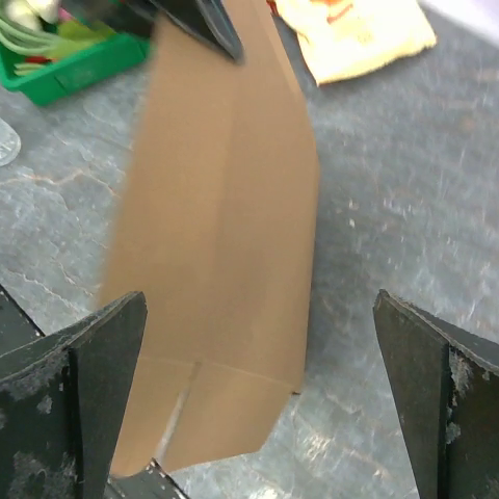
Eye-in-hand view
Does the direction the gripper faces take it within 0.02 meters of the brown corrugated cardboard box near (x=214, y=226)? no
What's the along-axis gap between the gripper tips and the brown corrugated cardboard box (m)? 0.072 meters
